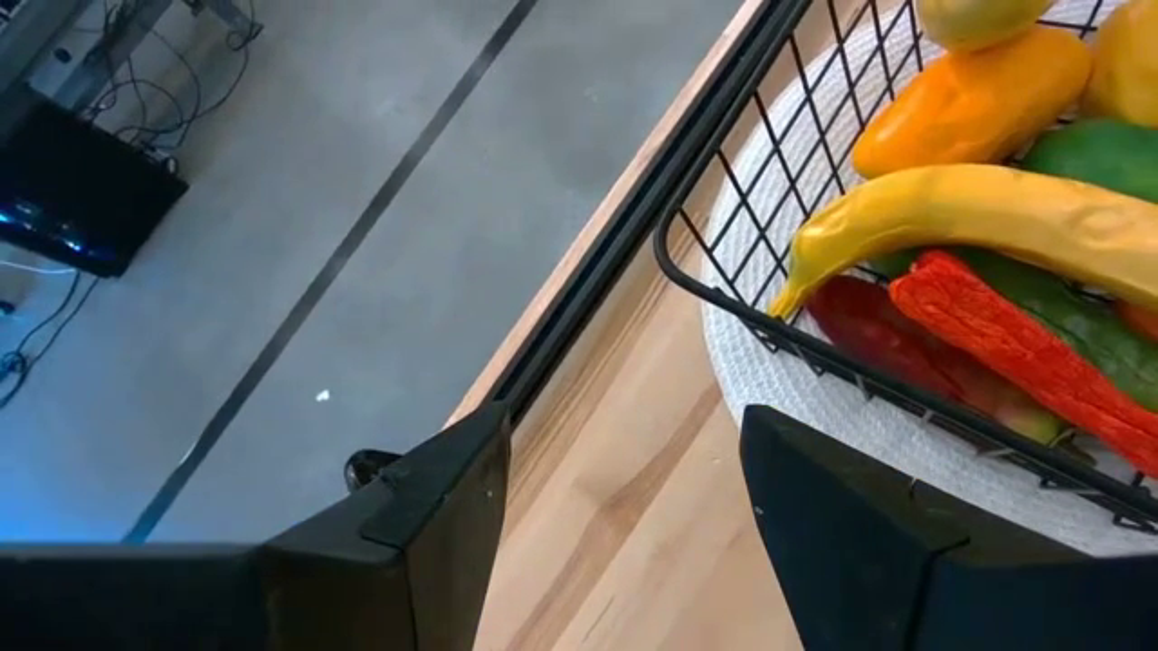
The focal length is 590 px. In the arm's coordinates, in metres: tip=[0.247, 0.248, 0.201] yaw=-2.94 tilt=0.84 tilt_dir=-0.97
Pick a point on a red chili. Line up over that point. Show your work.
Red chili: at (1032, 353)
Where the gripper would land: (777, 528)
Error right in the image ≈ 0.109 m
Error up in the image ≈ 0.056 m
Image right, in the arm's axes = (cos(yaw), sin(yaw)) = (cos(-2.94), sin(-2.94)) = (-0.980, -0.200)
Image up, in the arm's axes = (-sin(yaw), cos(yaw)) = (0.200, -0.980)
Move = error right × image right + error up × image up = 0.109 × (-0.980, -0.200) + 0.056 × (0.200, -0.980) = (-0.096, -0.077) m
Target = tip + move = (0.247, 0.248) + (-0.096, -0.077) = (0.151, 0.171) m
Distance to move = √((-0.096)² + (-0.077)²) = 0.123 m
Lined up to begin with (within 0.02 m)? 0.123 ≥ 0.02, so no
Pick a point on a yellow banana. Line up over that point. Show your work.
Yellow banana: at (979, 207)
Where the gripper would land: (777, 528)
Error right in the image ≈ 0.102 m
Error up in the image ≈ 0.113 m
Image right, in the arm's axes = (cos(yaw), sin(yaw)) = (cos(-2.94), sin(-2.94)) = (-0.980, -0.200)
Image up, in the arm's axes = (-sin(yaw), cos(yaw)) = (0.200, -0.980)
Move = error right × image right + error up × image up = 0.102 × (-0.980, -0.200) + 0.113 × (0.200, -0.980) = (-0.077, -0.131) m
Target = tip + move = (0.247, 0.248) + (-0.077, -0.131) = (0.170, 0.117) m
Distance to move = √((-0.077)² + (-0.131)²) = 0.152 m
Lined up to begin with (within 0.02 m)? 0.152 ≥ 0.02, so no
